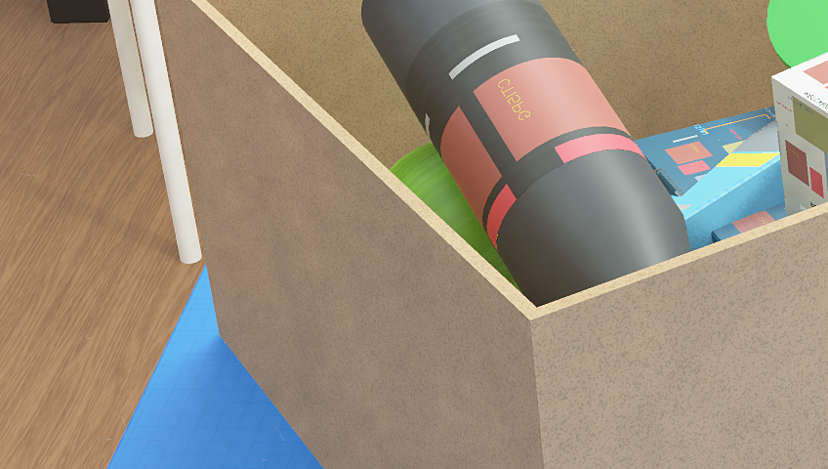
| far object the bottle located at (x=528, y=142) vs the spot at (x=788, y=295) | bottle located at (x=528, y=142) |
| far object the spot at (x=311, y=316) vs the spot at (x=106, y=155) | spot at (x=106, y=155) |
| far object the spot at (x=415, y=127) vs the spot at (x=294, y=308) | spot at (x=415, y=127) |
| the spot at (x=349, y=383) distance from viewpoint (centimeters) | 71.0 |
| the spot at (x=266, y=205) depth (centimeters) | 73.6 |
